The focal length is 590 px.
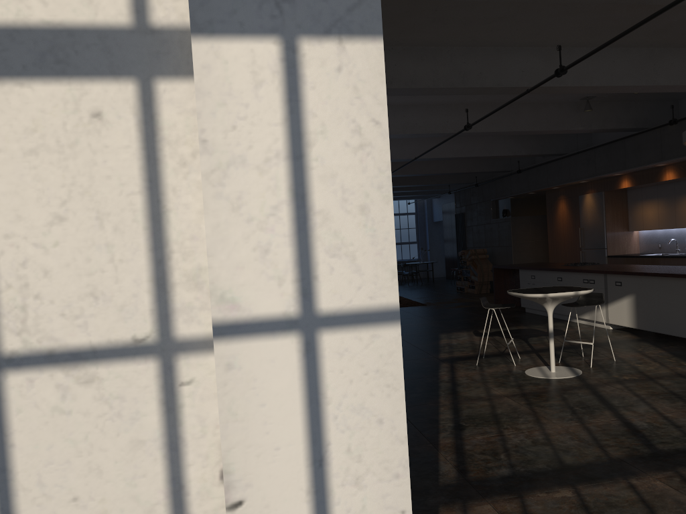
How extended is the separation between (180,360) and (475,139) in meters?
12.9

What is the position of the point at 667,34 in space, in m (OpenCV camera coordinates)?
(3.73, -2.94, 7.39)

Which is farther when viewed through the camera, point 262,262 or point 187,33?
point 187,33

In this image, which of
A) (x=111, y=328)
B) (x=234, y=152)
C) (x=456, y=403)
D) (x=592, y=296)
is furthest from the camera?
(x=592, y=296)

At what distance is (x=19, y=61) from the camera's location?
1272 millimetres

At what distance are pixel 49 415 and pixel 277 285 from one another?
58 centimetres

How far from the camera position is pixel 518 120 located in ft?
34.9

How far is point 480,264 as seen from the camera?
17178 mm

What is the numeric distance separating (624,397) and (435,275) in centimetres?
2116

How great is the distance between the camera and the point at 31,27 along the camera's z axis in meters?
1.28

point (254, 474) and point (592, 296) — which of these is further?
point (592, 296)

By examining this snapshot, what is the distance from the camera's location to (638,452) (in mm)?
4174

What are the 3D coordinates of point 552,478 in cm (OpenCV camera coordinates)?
(118, 134, 381)

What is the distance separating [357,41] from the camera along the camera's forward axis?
1.28 m

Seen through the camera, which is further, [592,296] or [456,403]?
[592,296]

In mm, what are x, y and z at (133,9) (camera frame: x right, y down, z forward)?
(-520, -578, 1314)

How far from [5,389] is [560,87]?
7.64 metres

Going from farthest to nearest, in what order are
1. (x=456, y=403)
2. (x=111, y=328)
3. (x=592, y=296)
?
(x=592, y=296) > (x=456, y=403) > (x=111, y=328)

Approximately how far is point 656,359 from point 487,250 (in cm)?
1112

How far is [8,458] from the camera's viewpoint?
4.22 feet

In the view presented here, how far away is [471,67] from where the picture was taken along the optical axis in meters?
7.39

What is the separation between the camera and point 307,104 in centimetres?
126

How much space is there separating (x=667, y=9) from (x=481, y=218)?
1367 cm
